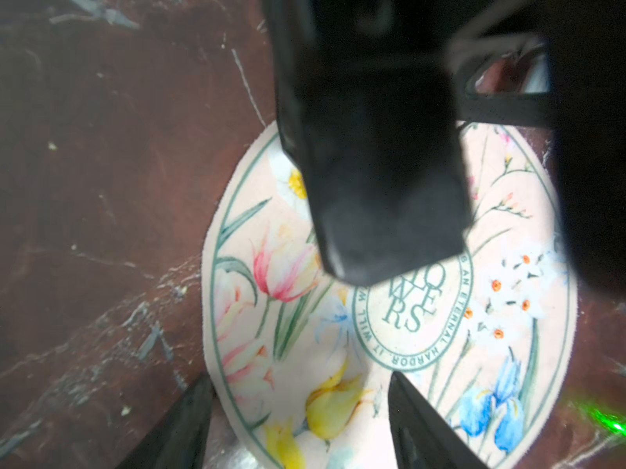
1. Find: distance between gripper tips and the floral coaster near 493,308. Give it in cm. Digits only.
10
